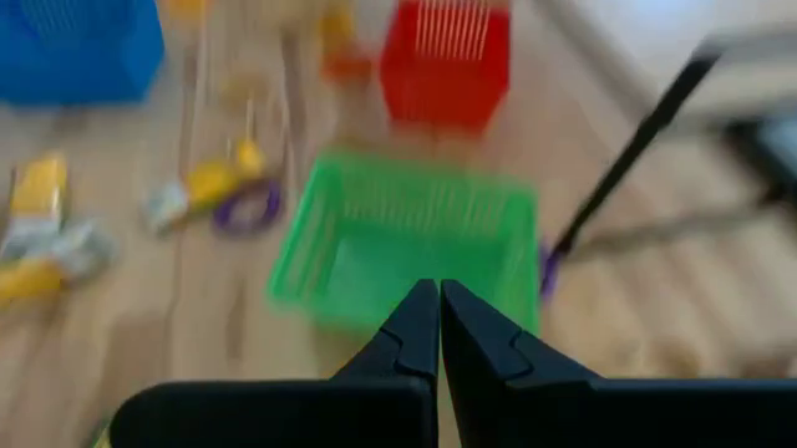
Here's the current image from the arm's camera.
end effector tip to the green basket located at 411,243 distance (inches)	7.8
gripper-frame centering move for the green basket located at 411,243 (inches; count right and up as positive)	[-0.3, -2.6]
